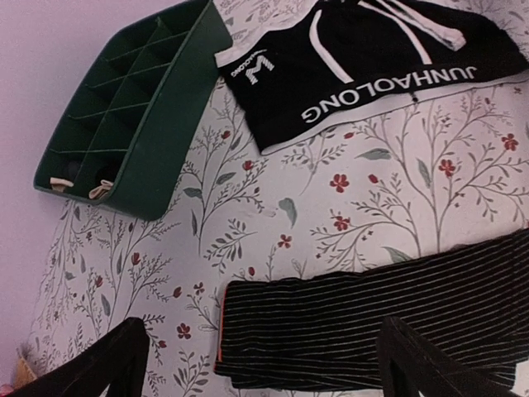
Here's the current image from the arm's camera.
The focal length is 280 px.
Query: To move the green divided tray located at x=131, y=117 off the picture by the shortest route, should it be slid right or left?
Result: left
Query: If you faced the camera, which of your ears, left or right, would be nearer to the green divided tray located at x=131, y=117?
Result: right
